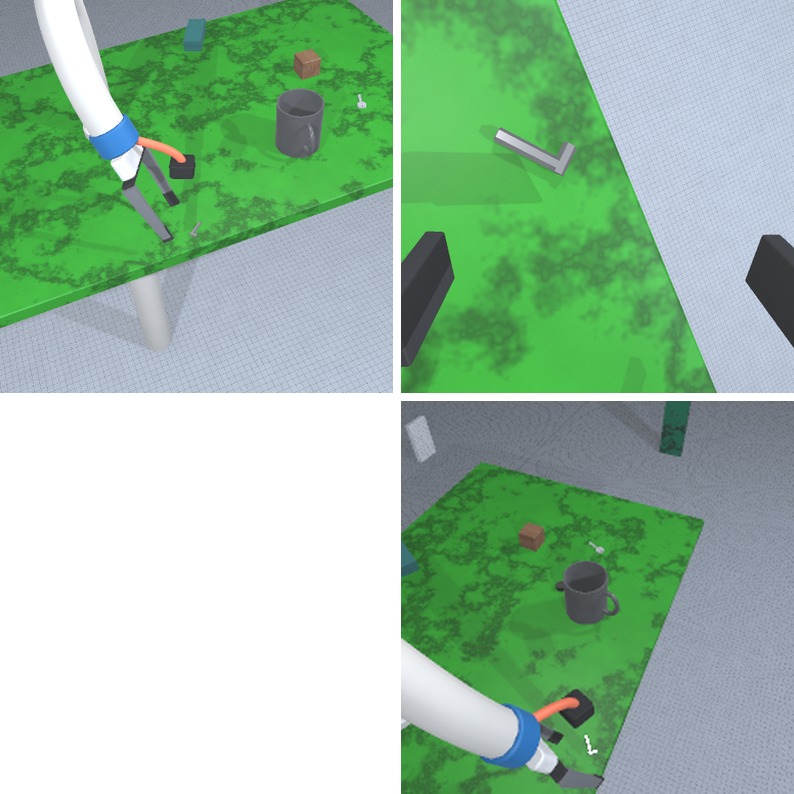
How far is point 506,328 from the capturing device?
13.0 cm

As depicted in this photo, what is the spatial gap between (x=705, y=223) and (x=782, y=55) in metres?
0.79

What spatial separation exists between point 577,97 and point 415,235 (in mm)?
92

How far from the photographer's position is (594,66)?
42.82 inches

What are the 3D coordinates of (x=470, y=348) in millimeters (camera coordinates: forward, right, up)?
(126, -56, -67)

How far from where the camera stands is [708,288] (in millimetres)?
1283

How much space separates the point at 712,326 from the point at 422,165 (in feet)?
4.68

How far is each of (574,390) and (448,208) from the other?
0.342ft

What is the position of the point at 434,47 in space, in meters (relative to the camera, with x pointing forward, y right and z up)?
(0.115, -0.067, 0.061)

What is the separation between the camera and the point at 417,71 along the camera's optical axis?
11.4 cm

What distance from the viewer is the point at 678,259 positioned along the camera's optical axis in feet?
4.05

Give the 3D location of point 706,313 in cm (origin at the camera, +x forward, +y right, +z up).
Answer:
(128.8, 45.8, -49.2)

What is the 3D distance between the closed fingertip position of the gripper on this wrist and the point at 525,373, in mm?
82

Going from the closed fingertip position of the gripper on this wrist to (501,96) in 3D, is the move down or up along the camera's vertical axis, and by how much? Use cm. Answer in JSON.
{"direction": "up", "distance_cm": 6.2}

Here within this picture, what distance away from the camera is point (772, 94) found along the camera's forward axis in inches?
51.96

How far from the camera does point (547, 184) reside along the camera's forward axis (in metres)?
0.13

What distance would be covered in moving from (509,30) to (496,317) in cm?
12.5

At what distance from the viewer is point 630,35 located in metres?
1.12

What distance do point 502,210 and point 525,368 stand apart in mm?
74

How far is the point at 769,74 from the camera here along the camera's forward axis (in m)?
1.31
